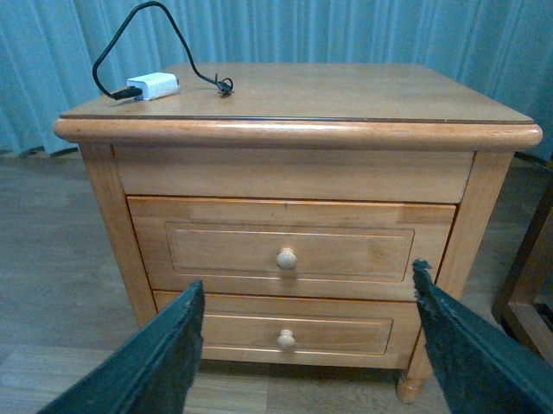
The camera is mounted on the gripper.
- I'd like the distance from the camera to the drawer at column 289, row 250. Measure in cm. Reply in plain English.
- In this image, the depth of the drawer at column 289, row 250 is roughly 41.6 centimetres.
- camera to the spot at column 22, row 29 distance pls
Measure in cm. Reply in plain English.
- Along the camera's viewing axis, the spot at column 22, row 29 is 128.9 centimetres out.
- how far away is the spot at column 450, row 379 from the camera in this shot
Measure in cm. Reply in plain English.
- By my estimate, the spot at column 450, row 379 is 8.2 centimetres from the camera.
- Could you estimate how far the spot at column 228, row 39 is from the camera, in cm? Reply in plain English.
- The range from the camera to the spot at column 228, row 39 is 125.3 centimetres.
- what is distance of the spot at column 378, row 39 to the camera
Measure in cm. Reply in plain English.
- The distance between the camera and the spot at column 378, row 39 comes out to 121.9 centimetres.
